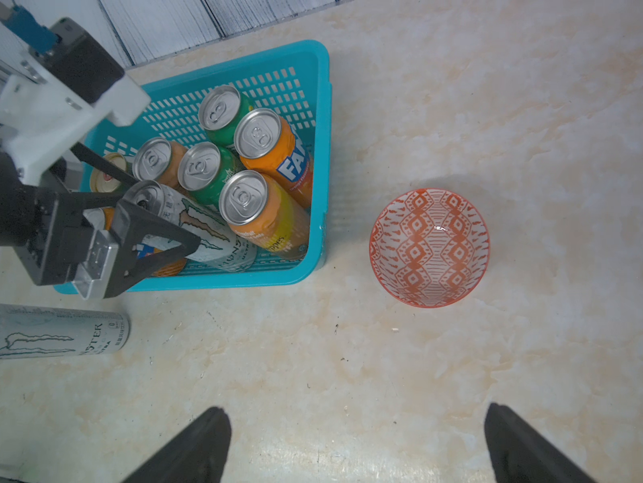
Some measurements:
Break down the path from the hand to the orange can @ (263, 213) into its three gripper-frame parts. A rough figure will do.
left: 93mm, up: 7mm, forward: 181mm

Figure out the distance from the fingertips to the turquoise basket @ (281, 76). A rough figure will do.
363mm

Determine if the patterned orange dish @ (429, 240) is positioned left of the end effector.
no

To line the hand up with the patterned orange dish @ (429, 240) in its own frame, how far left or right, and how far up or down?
right: 78mm, down: 35mm

